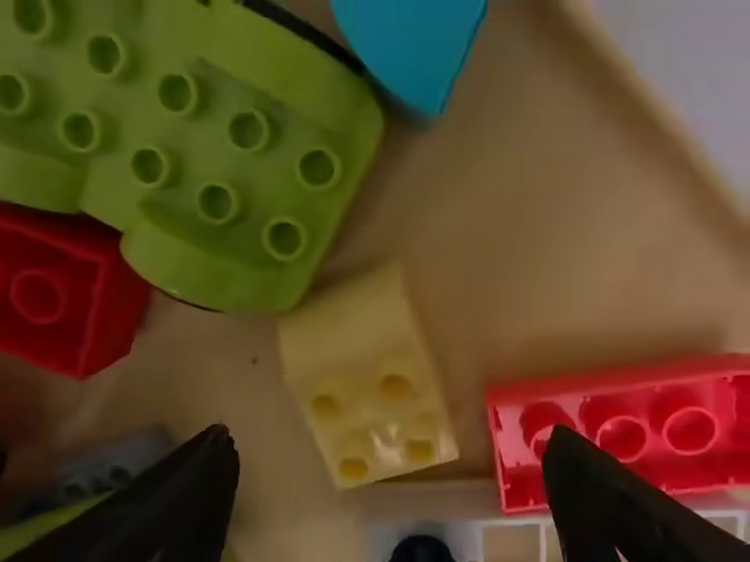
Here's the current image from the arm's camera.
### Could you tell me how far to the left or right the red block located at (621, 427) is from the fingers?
2.3 inches to the right

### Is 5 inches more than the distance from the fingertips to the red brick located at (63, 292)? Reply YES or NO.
YES

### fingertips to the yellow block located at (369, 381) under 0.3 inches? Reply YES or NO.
NO

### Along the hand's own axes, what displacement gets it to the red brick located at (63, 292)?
2.9 inches to the left; 1.0 inches up; 0.8 inches forward

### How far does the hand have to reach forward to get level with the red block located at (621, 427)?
about 0.6 inches

